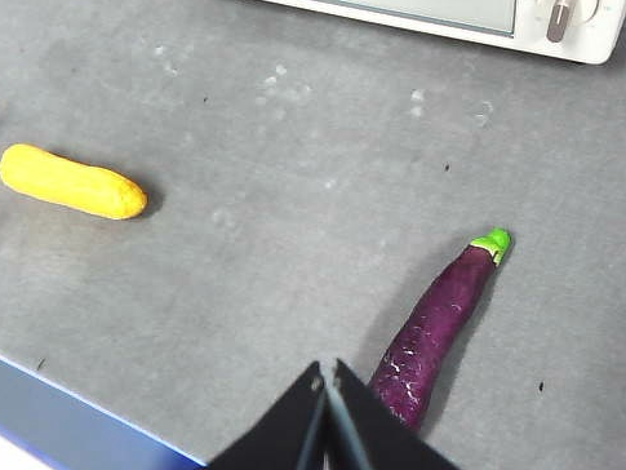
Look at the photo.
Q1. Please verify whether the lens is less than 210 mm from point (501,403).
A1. no

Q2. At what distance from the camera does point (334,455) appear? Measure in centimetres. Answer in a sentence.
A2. Point (334,455) sits 10.9 cm from the camera.

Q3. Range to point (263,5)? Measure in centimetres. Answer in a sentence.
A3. From where the picture was taken, point (263,5) is about 53.1 cm away.

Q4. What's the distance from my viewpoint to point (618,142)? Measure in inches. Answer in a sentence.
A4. Looking through the camera, point (618,142) is about 15.6 in away.

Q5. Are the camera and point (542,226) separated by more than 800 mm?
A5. no

